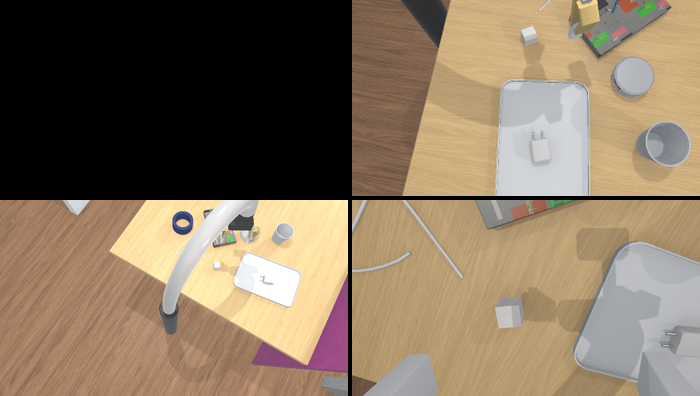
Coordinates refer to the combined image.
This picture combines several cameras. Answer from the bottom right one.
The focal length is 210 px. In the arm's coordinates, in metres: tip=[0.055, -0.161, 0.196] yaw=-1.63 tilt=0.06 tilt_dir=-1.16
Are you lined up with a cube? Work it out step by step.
Cube: pixel (509, 312)
Spot straight below the gripper: (541, 273)
Gap right in the picture: about -0.040 m
Gap up in the picture: about -0.040 m
Picture right, in the arm's axes = (cos(yaw), sin(yaw)) = (cos(-1.63), sin(-1.63)) = (-0.059, -0.998)
Picture up, in the arm's axes = (-sin(yaw), cos(yaw)) = (0.998, -0.059)
Move = gap right * picture right + gap up * picture up = -0.040 * (-0.059, -0.998) + (-0.040) * (0.998, -0.059) = (-0.038, 0.042) m
Target = tip + move = (0.055, -0.161) + (-0.038, 0.042) = (0.017, -0.119) m
Length of the move = sqrt((-0.038)^2 + 0.042^2) = 0.057 m
Lined up (within 0.02 m)? 0.057 >= 0.02, so no
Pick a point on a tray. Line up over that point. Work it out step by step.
Tray: pixel (672, 299)
Spot straight below the gripper: (541, 273)
Gap right in the picture: about 0.177 m
Gap up in the picture: about -0.041 m
Picture right, in the arm's axes = (cos(yaw), sin(yaw)) = (cos(-1.63), sin(-1.63)) = (-0.059, -0.998)
Picture up, in the arm's axes = (-sin(yaw), cos(yaw)) = (0.998, -0.059)
Move = gap right * picture right + gap up * picture up = 0.177 * (-0.059, -0.998) + (-0.041) * (0.998, -0.059) = (-0.051, -0.174) m
Target = tip + move = (0.055, -0.161) + (-0.051, -0.174) = (0.004, -0.335) m
Length of the move = sqrt((-0.051)^2 + (-0.174)^2) = 0.181 m
Lined up already (within 0.02 m)? 0.181 >= 0.02, so no
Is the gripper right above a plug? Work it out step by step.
Plug: pixel (690, 342)
Spot straight below the gripper: (541, 273)
Gap right in the picture: about 0.196 m
Gap up in the picture: about -0.095 m
Picture right, in the arm's axes = (cos(yaw), sin(yaw)) = (cos(-1.63), sin(-1.63)) = (-0.059, -0.998)
Picture up, in the arm's axes = (-sin(yaw), cos(yaw)) = (0.998, -0.059)
Move = gap right * picture right + gap up * picture up = 0.196 * (-0.059, -0.998) + (-0.095) * (0.998, -0.059) = (-0.106, -0.190) m
Target = tip + move = (0.055, -0.161) + (-0.106, -0.190) = (-0.051, -0.351) m
Length of the move = sqrt((-0.106)^2 + (-0.190)^2) = 0.218 m
Lined up (within 0.02 m)? 0.218 >= 0.02, so no
